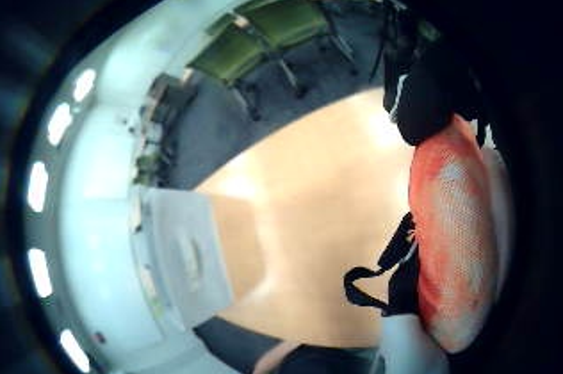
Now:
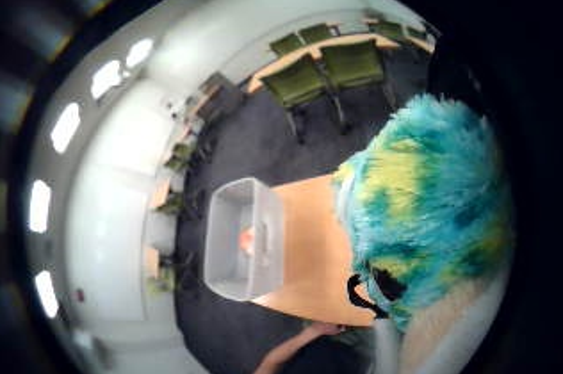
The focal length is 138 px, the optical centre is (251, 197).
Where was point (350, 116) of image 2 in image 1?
[304, 77]
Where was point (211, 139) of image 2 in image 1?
[171, 142]
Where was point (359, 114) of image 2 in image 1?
[314, 73]
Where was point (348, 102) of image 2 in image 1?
[299, 63]
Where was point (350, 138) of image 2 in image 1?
[307, 100]
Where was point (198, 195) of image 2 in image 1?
hidden
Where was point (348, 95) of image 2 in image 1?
[296, 55]
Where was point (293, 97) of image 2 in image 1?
[231, 72]
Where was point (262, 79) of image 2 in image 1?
[190, 64]
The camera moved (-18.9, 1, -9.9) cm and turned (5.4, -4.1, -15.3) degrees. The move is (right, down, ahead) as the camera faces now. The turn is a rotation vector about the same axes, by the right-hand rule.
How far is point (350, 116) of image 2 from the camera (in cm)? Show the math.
In image 1: (304, 77)
Lens distortion: too large to triangulate
Depth ≈ 93.7 cm
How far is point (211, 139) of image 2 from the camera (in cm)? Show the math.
In image 1: (171, 142)
Lens distortion: too large to triangulate
Depth ≈ 234.6 cm
